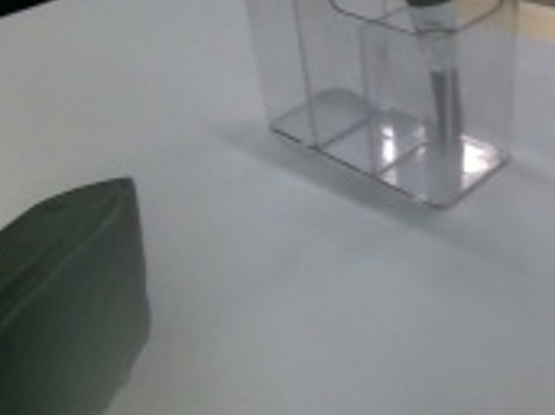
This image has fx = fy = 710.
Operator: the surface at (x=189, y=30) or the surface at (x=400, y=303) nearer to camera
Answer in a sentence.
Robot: The surface at (x=400, y=303) is closer to the camera.
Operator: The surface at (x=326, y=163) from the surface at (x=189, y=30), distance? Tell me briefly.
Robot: Just about 21.4 centimeters.
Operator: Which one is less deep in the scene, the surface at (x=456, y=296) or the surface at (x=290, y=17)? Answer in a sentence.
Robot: The surface at (x=456, y=296) is nearer.
